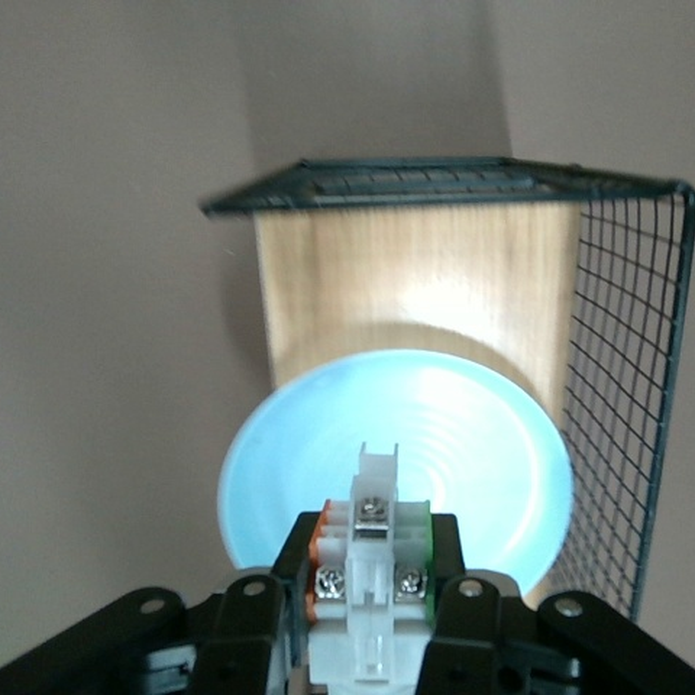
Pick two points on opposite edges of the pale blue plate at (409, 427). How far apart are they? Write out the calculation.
Physical span: about 17.7 cm
Edge pixels: (229, 449), (572, 480)
Apparent span = sqrt((572 - 229)^2 + (480 - 449)^2) = 344 px
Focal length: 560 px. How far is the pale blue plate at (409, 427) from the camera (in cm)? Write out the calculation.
Depth = focal length * physical span / apparent span = 560 * 17.7 / 344 = 28.8 cm
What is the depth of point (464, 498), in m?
0.313
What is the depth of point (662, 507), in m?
0.528
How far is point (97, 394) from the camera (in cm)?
45.0
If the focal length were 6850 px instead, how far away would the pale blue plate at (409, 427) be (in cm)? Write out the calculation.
Depth = focal length * physical span / apparent span = 6850 * 17.7 / 344 = 352.5 cm
